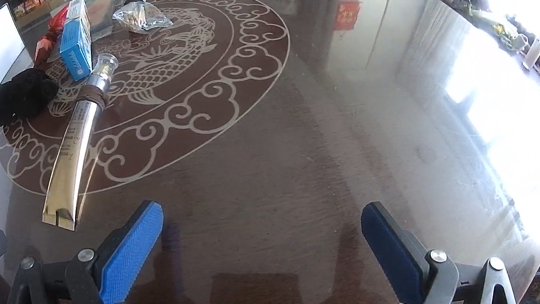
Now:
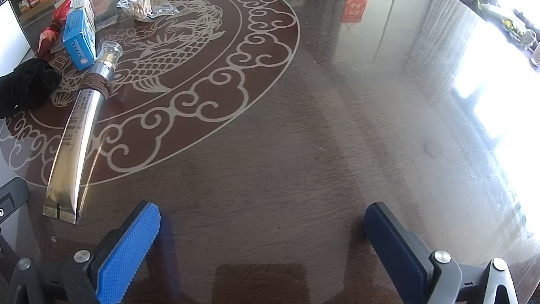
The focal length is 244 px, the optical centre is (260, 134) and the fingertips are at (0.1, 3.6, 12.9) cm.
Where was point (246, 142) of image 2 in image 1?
[237, 153]
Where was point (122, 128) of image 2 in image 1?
[118, 139]
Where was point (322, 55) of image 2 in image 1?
[312, 66]
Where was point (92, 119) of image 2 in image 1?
[89, 130]
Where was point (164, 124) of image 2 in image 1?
[159, 136]
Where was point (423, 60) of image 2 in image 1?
[414, 68]
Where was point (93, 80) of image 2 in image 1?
[90, 91]
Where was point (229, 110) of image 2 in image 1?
[221, 122]
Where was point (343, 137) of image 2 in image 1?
[330, 147]
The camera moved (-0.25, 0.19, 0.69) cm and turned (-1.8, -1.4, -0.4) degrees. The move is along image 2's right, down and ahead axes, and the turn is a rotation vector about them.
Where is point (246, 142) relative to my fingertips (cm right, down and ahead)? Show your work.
Match in image 1: (237, 153)
Lens distortion: small
Corrected for the turn = (237, 153) rotated by (1.8, 1.4, 0.4) degrees = (243, 145)
Disparity in x = 243 - 246 = -3 px, too small to triangulate
Estimated depth ~ 13.9 cm
Right of the camera = (x - centre x) * depth / focal length = (246 - 260) * 13.9 / 244 = -0.8 cm
Down from the camera = (y - centre y) * depth / focal length = (142 - 134) * 13.9 / 244 = 0.5 cm
Offset = (right, down, depth) - fingertips = (-0.8, 0.5, 13.9) - (0.1, 3.6, 12.9) = (-0.9, -3.1, 1.0) cm
Between the fingers? no
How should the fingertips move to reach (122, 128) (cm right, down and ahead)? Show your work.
Match in image 1: (118, 139)
Lens distortion: too large to triangulate
Estimated depth ~ 14.6 cm
Right of the camera ~ -9.3 cm
Down from the camera ~ -0.4 cm
Offset = (right, down, depth) - fingertips = (-9.3, -0.4, 14.6) - (0.1, 3.6, 12.9) = (-9.4, -4.0, 1.7) cm
Between the fingers? no
